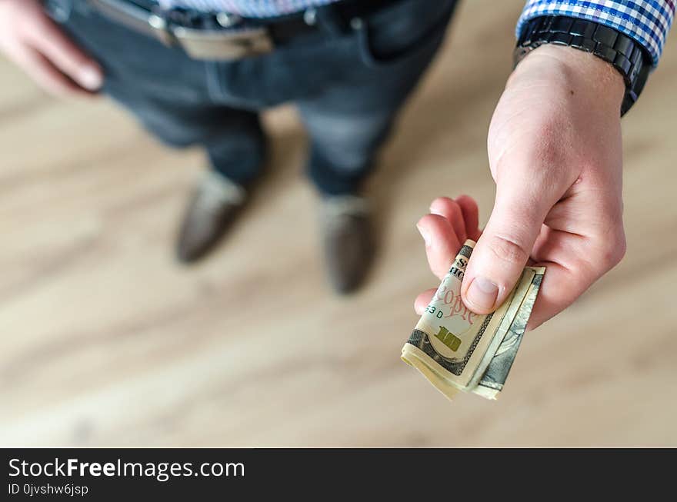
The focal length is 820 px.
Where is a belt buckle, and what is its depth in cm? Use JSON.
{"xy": [223, 42], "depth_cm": 65.0}
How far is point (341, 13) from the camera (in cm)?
62.7
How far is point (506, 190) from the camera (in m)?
0.500
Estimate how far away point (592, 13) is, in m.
0.504
